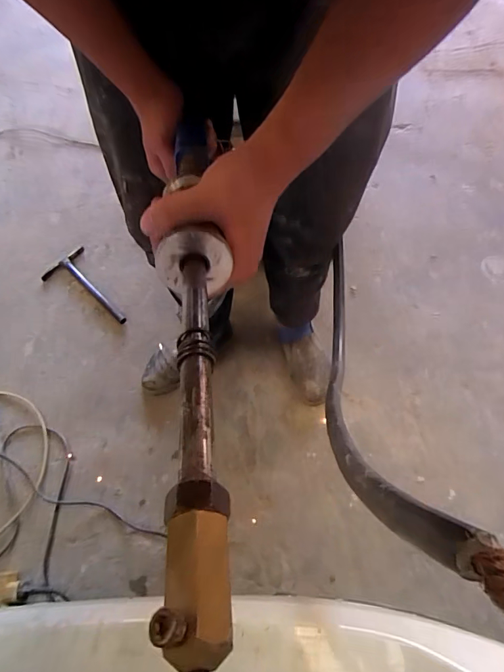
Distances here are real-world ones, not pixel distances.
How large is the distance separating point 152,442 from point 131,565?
10.24 inches

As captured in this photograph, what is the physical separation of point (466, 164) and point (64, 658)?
1.64m

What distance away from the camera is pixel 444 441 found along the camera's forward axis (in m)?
1.01

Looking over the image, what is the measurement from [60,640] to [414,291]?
111.2 cm

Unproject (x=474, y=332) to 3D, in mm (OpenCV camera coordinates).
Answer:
(555, -10, 1062)

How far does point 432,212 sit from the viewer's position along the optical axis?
1.31 meters

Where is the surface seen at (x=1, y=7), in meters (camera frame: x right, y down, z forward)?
(-1.143, -1.502, 1.920)

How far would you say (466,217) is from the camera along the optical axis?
1275mm

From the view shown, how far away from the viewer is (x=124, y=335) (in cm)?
118.0

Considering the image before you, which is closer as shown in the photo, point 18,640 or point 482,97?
point 18,640

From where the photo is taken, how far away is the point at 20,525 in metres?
0.97

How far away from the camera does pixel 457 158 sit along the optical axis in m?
1.46

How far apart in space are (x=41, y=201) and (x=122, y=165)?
1.02 m

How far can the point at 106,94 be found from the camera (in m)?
0.56

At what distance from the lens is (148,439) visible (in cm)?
104.6

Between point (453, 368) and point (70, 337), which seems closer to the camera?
point (453, 368)

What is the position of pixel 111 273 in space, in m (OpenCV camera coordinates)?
(-0.420, -0.189, 1.275)

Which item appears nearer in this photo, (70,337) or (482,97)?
(70,337)

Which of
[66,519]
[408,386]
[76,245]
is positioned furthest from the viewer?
[76,245]

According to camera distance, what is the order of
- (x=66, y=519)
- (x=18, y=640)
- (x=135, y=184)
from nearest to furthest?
1. (x=18, y=640)
2. (x=135, y=184)
3. (x=66, y=519)

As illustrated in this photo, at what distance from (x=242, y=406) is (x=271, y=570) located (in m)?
0.37

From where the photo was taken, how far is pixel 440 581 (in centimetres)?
92.2

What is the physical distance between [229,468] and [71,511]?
368 mm
